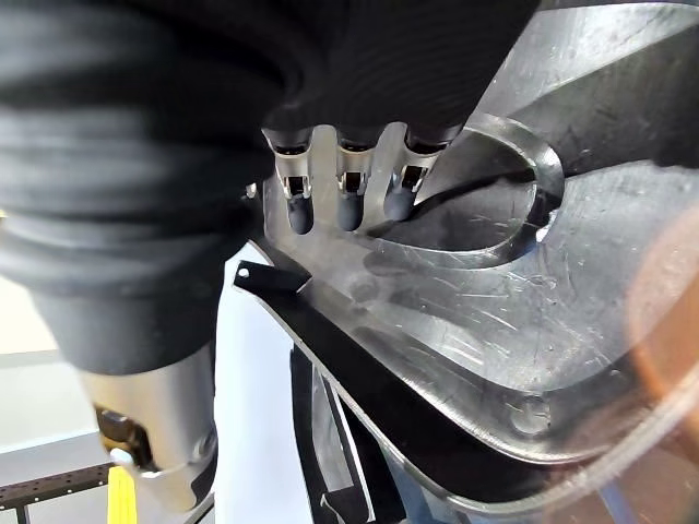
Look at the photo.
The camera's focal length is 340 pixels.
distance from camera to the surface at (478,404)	6 inches
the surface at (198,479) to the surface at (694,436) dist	5 inches
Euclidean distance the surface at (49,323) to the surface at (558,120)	7 inches
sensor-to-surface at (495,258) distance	6 inches
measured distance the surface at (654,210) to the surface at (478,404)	4 inches
